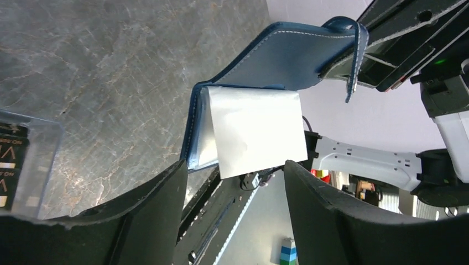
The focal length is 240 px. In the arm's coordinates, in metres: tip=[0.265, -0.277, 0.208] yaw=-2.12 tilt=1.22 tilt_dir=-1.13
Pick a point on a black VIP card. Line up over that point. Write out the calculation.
Black VIP card: at (14, 143)
Where the gripper would land: (217, 161)
Gap right in the picture ≈ -0.061 m
Gap up in the picture ≈ 0.011 m
Picture right, in the arm's axes = (cos(yaw), sin(yaw)) = (cos(-2.12), sin(-2.12)) = (-0.522, -0.853)
Picture up, in the arm's axes = (-sin(yaw), cos(yaw)) = (0.853, -0.522)
Move = gap right × picture right + gap up × picture up = -0.061 × (-0.522, -0.853) + 0.011 × (0.853, -0.522) = (0.041, 0.046) m
Goal = tip + move = (0.265, -0.277) + (0.041, 0.046) = (0.306, -0.231) m
Distance to move = √(0.041² + 0.046²) = 0.062 m
Already lined up (within 0.02 m)? 0.062 ≥ 0.02, so no
